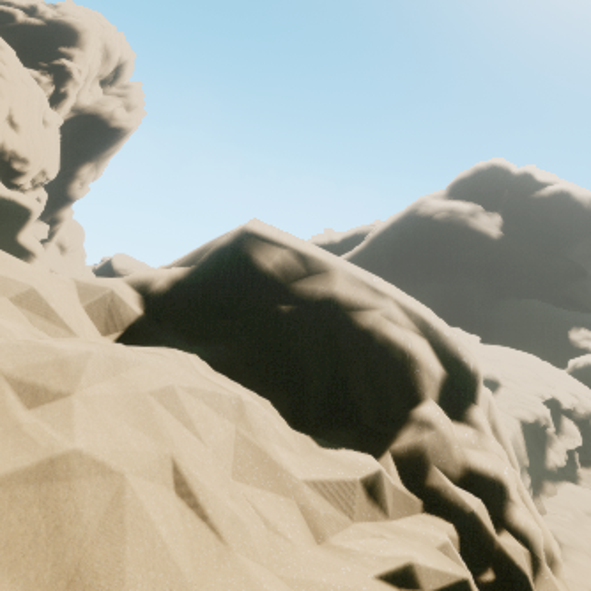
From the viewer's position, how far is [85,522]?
116 inches

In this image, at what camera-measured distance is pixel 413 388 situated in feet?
20.4

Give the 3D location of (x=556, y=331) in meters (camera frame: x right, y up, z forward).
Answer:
(29.55, -3.91, 62.93)

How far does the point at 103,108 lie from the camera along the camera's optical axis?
243 feet

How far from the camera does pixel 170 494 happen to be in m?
3.44

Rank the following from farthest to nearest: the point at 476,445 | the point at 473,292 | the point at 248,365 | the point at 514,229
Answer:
1. the point at 514,229
2. the point at 473,292
3. the point at 476,445
4. the point at 248,365

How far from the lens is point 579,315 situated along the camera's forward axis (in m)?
63.0

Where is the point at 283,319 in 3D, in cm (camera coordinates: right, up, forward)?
(-9, -21, 597)

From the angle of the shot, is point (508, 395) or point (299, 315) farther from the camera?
point (508, 395)

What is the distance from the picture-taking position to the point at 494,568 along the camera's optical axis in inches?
214

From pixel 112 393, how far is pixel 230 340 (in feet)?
7.62

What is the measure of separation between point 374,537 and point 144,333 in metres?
2.62

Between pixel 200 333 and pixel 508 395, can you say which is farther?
pixel 508 395

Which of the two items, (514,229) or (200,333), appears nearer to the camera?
(200,333)

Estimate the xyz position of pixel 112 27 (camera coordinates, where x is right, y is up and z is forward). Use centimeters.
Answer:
(-2471, 3646, 7420)

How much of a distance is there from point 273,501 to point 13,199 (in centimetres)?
3736

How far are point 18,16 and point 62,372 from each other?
237 ft

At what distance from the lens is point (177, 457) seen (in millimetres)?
3603

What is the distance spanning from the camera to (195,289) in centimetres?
623

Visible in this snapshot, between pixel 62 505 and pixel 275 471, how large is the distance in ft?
6.05

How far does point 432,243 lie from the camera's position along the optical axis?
72.9 meters

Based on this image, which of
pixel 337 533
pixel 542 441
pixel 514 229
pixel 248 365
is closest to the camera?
pixel 337 533

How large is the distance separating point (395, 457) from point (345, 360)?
1052 millimetres
